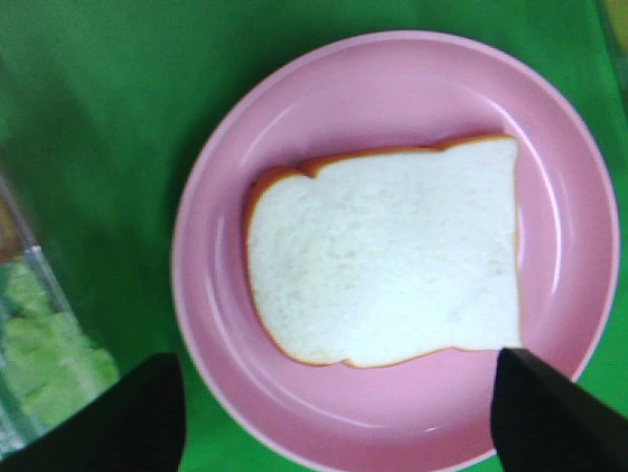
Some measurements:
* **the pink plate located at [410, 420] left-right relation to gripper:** Right.
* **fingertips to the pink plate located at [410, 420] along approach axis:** 13.3 centimeters.
